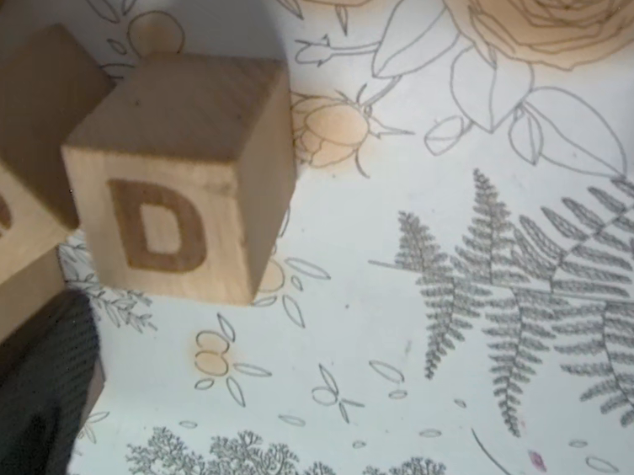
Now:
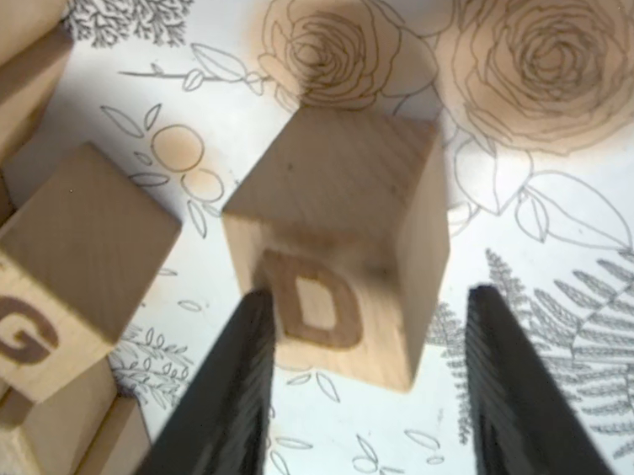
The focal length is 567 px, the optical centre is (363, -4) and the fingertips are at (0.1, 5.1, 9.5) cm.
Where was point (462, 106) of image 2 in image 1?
[466, 9]
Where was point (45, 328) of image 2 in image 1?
out of view
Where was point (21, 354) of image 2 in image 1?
out of view
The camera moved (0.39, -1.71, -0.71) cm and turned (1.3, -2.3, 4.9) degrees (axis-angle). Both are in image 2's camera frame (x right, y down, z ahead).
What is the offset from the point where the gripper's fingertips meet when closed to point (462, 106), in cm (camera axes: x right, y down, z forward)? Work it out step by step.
Same point in image 1: (466, 9)
Lens distortion: small
Corrected for the turn = (466, 9) rotated by (-1.3, 2.3, -4.9) degrees = (491, 12)
Parallax in y = 12 − 106 = -94 px
Pixels from centre = 12 − (-4) = 16 px
Depth = (focal length × move down − pixels from centre × move ahead) ÷ parallax = (567 × (-1.71) − 16 × (-0.71)) ÷ (-94) = (-969.57 − (-11.36)) ÷ (-94) = -958.21 ÷ (-94) = 10.2 cm
Right of the camera ≈ 1.8 cm
Down from the camera ≈ 1.8 cm
Offset = (right, down, depth) − fingertips = (1.8, 1.8, 10.2) − (0.1, 5.1, 9.5) = (1.7, -3.3, 0.7) cm
Between the fingers? no
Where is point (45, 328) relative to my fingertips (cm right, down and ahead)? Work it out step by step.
Same point in image 1: out of view, so can't triangulate
Depth by eye ≈ 10.6 cm
Right of the camera ≈ -6.0 cm
Down from the camera ≈ 5.8 cm
Offset = (right, down, depth) − fingertips = (-6.0, 5.8, 10.6) − (0.1, 5.1, 9.5) = (-6.1, 0.7, 1.1) cm
Between the fingers? no
